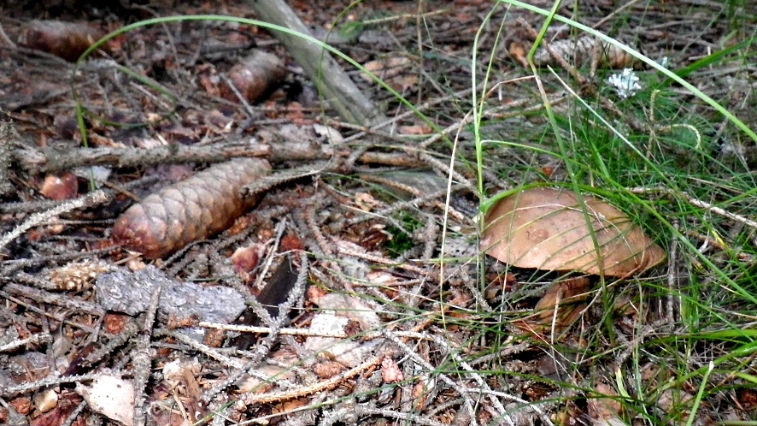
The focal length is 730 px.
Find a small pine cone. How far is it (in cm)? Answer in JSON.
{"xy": [189, 209], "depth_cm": 43.0}
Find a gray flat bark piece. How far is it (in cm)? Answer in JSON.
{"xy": [170, 298], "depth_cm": 39.2}
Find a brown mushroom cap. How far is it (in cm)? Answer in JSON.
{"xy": [566, 234], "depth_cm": 35.6}
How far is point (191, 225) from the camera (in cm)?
42.7
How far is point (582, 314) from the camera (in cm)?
36.4
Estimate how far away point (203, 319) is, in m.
0.38
